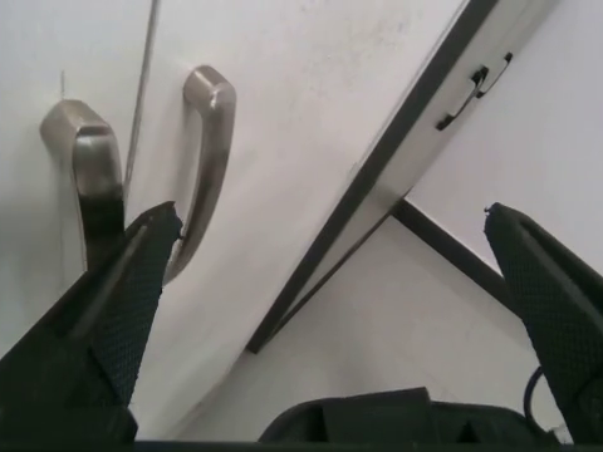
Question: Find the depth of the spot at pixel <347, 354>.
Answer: In this image, the depth of the spot at pixel <347, 354> is roughly 90.8 cm.

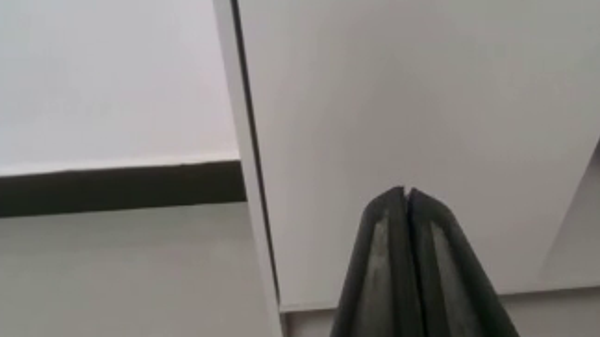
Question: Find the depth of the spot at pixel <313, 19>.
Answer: In this image, the depth of the spot at pixel <313, 19> is roughly 30.4 cm.

